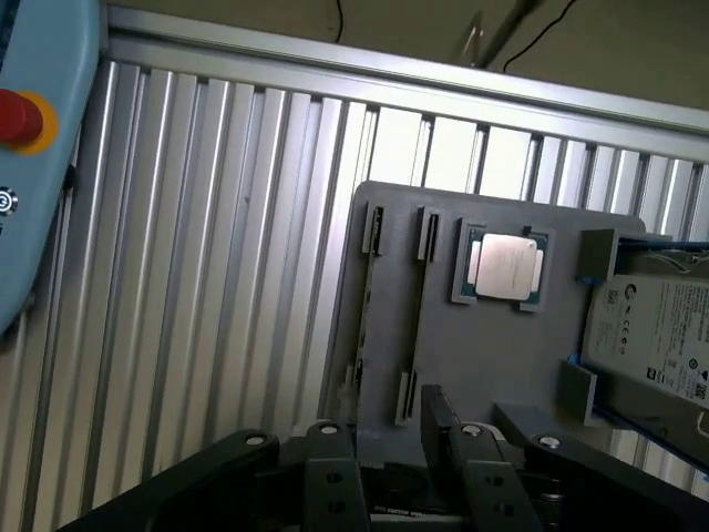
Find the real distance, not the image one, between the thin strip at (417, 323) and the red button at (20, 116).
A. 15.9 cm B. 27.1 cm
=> B
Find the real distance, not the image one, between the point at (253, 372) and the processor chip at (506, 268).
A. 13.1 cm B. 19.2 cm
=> B
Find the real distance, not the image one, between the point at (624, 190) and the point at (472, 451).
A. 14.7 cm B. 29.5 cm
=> B
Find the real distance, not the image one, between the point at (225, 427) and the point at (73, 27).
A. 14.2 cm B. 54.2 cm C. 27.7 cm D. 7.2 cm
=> C
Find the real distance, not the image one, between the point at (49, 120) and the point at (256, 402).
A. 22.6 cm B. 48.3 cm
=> A
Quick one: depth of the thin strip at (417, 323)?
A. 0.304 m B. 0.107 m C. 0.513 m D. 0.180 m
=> A
